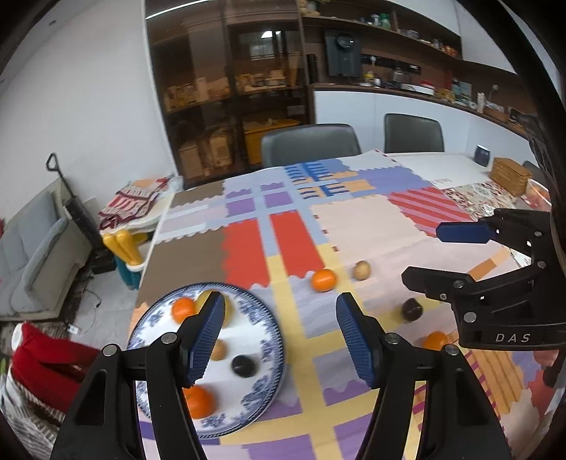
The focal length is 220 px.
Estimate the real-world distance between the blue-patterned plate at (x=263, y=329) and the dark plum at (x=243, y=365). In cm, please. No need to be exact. Straight line: 6cm.
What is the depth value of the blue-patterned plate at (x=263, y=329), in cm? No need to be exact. The camera is 25cm from the blue-patterned plate at (x=263, y=329).
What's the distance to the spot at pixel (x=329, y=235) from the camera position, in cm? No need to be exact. I'd say 38cm.
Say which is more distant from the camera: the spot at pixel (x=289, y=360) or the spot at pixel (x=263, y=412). The spot at pixel (x=289, y=360) is more distant.
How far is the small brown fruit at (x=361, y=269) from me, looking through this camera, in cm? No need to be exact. Maybe 29cm.
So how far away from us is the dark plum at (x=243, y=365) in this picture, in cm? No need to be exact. 20cm, roughly.
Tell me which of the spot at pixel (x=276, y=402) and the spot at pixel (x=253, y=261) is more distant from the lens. The spot at pixel (x=253, y=261), I'd say.
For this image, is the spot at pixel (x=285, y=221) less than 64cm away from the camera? Yes
